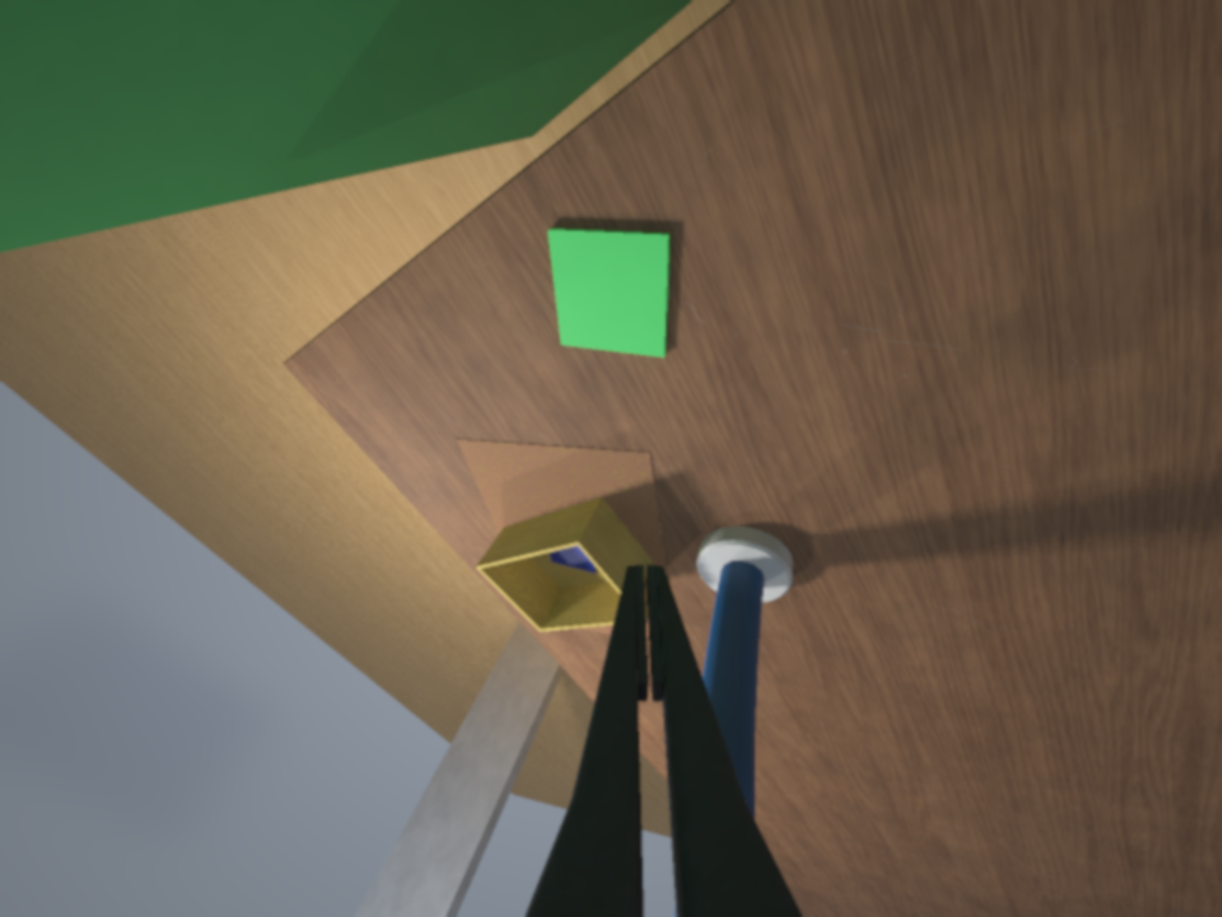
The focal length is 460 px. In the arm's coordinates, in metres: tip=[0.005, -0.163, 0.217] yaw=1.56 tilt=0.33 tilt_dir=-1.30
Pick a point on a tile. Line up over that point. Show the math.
Tile: pixel (611, 289)
Where the gripper would land: (750, 280)
Gap right in the picture ≈ -0.094 m
Gap up in the picture ≈ -0.014 m
Picture right, in the arm's axes = (cos(yaw), sin(yaw)) = (cos(1.56), sin(1.56)) = (0.011, 1.000)
Picture up, in the arm's axes = (-sin(yaw), cos(yaw)) = (-1.000, 0.011)
Move = gap right · picture right + gap up · picture up = -0.094 · (0.011, 1.000) + (-0.014) · (-1.000, 0.011) = (0.013, -0.094) m
Goal = tip + move = (0.005, -0.163) + (0.013, -0.094) = (0.018, -0.257) m
Distance to move = √(0.013² + (-0.094)²) = 0.095 m
Lined up already (within 0.02 m)? 0.095 ≥ 0.02, so no
